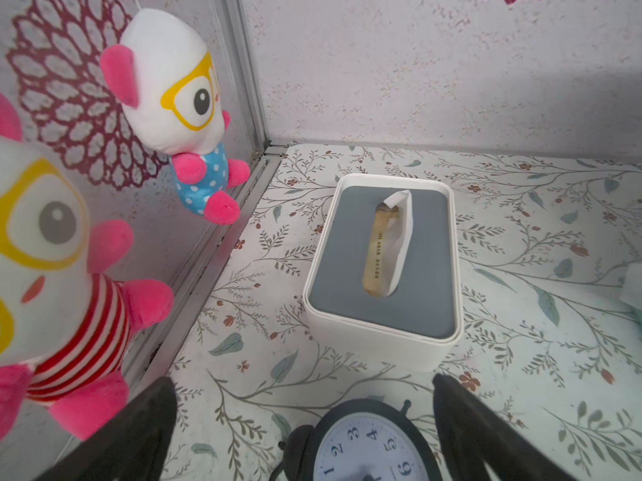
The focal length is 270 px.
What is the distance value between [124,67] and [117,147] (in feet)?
0.304

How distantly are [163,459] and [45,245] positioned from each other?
0.376ft

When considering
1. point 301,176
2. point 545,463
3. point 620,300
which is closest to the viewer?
point 545,463

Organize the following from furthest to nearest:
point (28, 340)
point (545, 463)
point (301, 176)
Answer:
point (301, 176) > point (28, 340) > point (545, 463)

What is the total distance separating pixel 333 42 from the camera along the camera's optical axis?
399mm

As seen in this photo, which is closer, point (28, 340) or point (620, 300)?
point (28, 340)

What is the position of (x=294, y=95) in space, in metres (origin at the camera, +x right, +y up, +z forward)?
(-0.049, 0.238, 0.468)

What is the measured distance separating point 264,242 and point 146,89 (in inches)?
7.37

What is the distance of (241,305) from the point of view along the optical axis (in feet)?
0.939

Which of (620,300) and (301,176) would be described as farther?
(301,176)

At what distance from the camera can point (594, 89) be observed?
0.370 meters

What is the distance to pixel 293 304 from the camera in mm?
281

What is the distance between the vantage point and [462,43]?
366 mm

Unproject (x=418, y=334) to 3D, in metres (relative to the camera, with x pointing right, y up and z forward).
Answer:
(0.068, -0.063, 0.195)

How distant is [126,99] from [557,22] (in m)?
0.474

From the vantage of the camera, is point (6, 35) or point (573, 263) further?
point (573, 263)

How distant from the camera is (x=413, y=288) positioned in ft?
0.710

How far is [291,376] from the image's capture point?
9.33 inches

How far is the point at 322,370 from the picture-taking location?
0.780 feet

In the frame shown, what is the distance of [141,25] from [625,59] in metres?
0.534

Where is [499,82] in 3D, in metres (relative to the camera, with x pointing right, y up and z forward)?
(0.251, 0.209, 0.388)

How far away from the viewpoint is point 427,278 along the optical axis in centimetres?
22.2

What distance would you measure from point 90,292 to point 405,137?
0.470 meters
